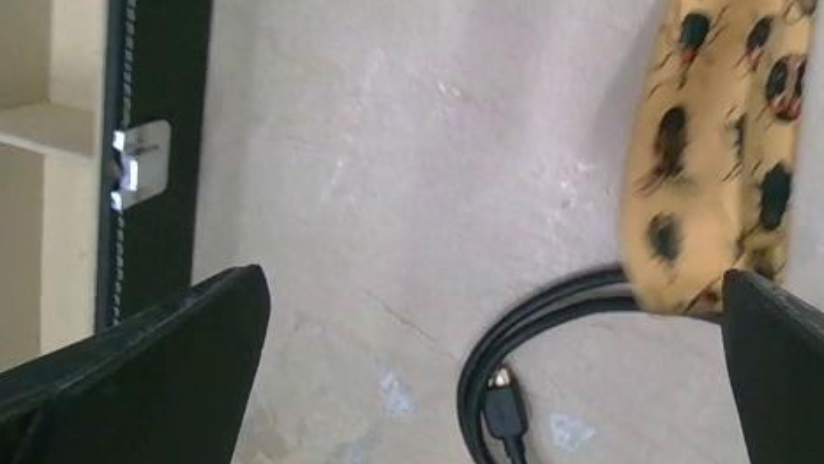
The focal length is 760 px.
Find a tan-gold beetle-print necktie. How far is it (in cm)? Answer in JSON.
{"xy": [708, 173], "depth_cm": 21.0}
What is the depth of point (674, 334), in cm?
27.4
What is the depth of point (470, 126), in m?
0.270
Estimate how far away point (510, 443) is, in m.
0.286
